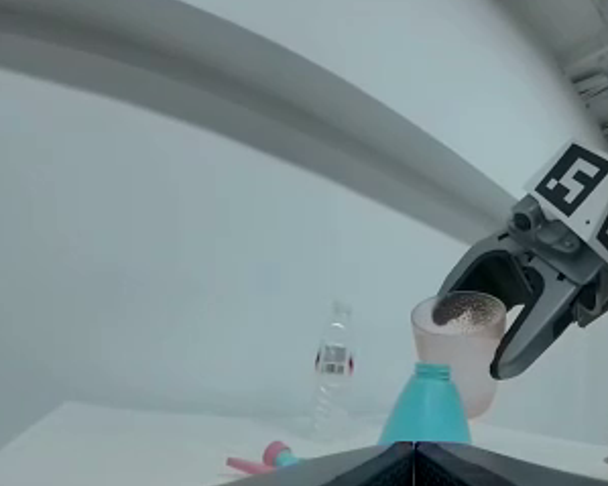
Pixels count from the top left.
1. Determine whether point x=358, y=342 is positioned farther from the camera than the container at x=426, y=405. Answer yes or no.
yes
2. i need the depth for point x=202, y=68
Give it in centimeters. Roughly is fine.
approx. 72cm
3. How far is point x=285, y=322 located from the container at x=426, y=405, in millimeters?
approx. 516mm
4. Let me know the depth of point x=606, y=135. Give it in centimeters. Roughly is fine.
approx. 182cm
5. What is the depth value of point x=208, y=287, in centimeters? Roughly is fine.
approx. 62cm
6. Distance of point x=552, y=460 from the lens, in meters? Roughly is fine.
approx. 0.27m
